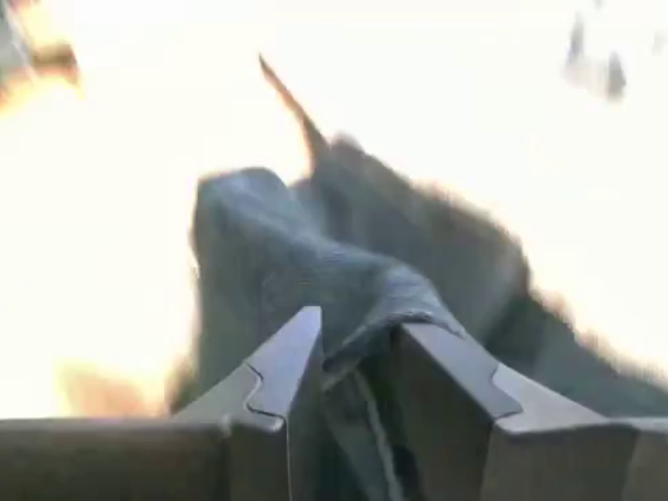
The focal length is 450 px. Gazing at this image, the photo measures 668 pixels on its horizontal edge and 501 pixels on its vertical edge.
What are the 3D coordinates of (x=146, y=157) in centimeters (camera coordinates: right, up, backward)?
(-22.7, 11.2, -54.0)

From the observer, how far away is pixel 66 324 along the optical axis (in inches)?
16.96

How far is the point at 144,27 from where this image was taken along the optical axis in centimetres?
65.0

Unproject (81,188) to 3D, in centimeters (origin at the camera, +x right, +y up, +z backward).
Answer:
(-29.6, 7.3, -51.9)

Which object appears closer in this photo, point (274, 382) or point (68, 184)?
point (274, 382)

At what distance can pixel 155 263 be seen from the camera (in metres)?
0.466

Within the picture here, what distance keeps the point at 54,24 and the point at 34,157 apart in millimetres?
248

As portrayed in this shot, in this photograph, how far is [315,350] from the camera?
8.1 centimetres

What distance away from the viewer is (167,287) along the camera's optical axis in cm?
45.2

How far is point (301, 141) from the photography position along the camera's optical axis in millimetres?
548

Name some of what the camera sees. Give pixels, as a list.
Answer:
- dark grey garment (334,279)

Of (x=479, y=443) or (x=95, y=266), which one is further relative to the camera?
(x=95, y=266)

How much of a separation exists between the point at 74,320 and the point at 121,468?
0.468 meters

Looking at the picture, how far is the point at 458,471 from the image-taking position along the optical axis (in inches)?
2.78

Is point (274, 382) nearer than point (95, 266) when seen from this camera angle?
Yes

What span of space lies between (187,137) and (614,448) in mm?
577

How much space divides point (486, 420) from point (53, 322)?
0.478 metres

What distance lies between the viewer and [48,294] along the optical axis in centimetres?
44.8
